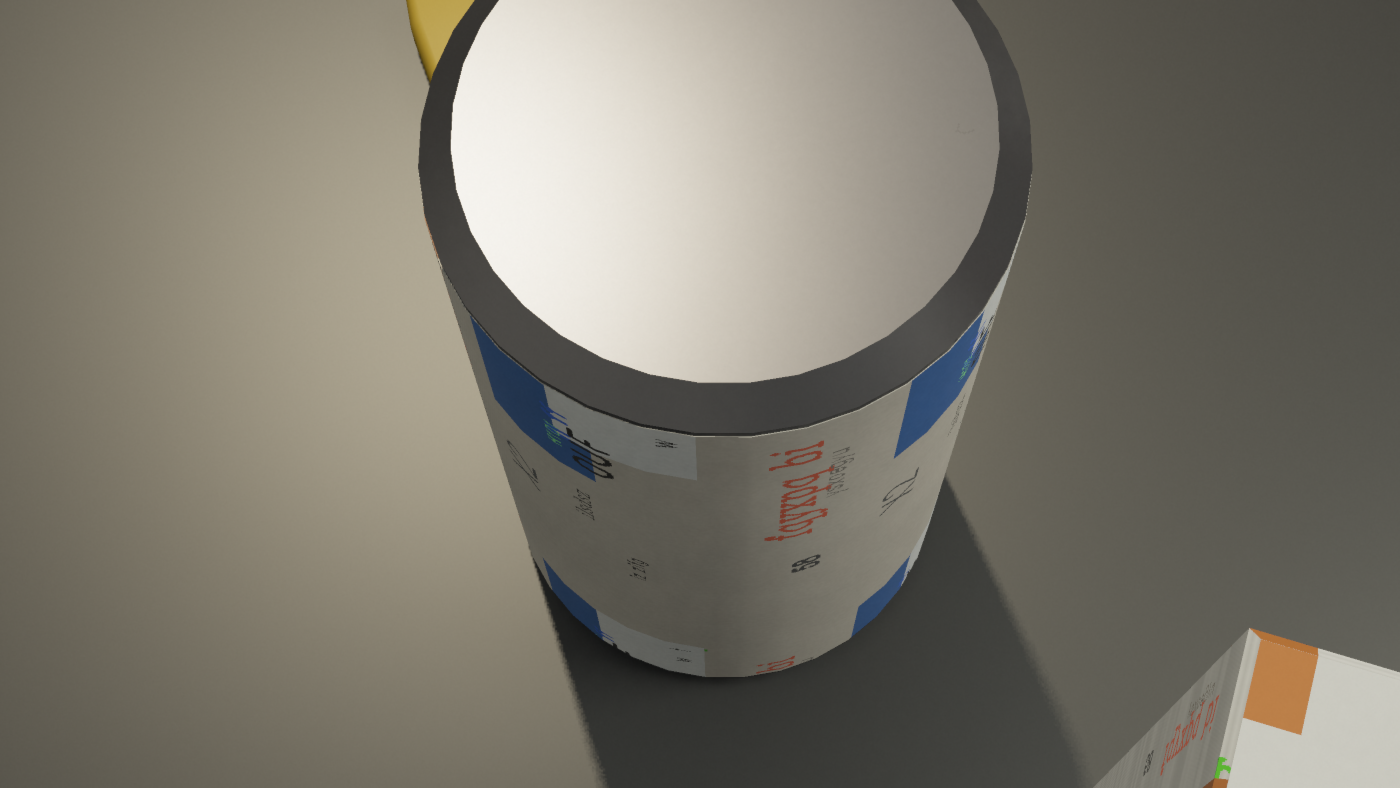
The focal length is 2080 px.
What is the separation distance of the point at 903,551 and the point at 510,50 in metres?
0.106

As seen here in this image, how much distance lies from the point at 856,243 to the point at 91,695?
6.58 inches

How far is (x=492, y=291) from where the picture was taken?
0.215m

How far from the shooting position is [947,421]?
0.248 m

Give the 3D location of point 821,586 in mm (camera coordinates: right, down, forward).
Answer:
(16, 26, 278)

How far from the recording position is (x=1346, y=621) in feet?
1.068

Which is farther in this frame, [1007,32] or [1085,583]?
[1007,32]

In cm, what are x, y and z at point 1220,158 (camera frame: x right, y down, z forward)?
(8.8, -4.0, 35.4)

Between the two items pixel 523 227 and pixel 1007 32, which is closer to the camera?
pixel 523 227

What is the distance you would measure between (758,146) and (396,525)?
13.4 cm

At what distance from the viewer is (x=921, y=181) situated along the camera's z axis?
218 millimetres

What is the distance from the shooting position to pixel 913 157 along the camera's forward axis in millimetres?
219

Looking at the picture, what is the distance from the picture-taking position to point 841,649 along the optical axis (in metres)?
0.325

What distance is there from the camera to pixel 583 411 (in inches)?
8.52

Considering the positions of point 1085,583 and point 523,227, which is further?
point 1085,583

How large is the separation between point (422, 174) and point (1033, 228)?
0.502 feet

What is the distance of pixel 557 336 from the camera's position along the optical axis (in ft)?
0.697
